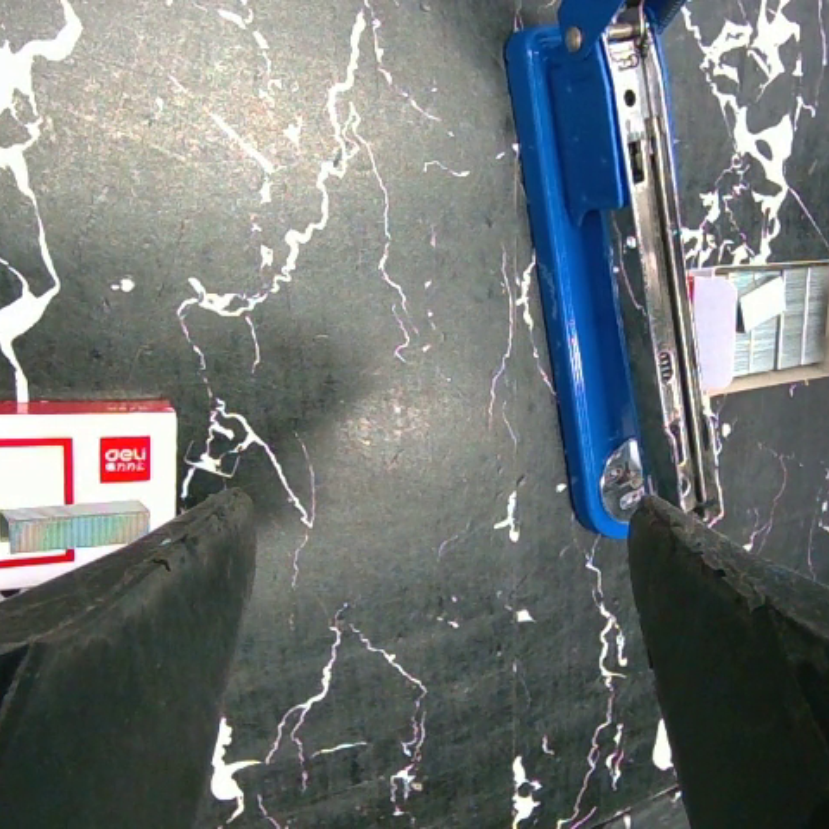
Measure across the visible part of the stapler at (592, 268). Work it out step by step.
True size ≈ 3.9 cm
Edges: (539, 272), (682, 263)
Size in pixels = √((682 − 539)² + (272 − 263)²) = 143 px
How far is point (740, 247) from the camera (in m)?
0.248
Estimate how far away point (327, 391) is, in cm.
19.1
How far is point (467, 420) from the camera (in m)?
0.212
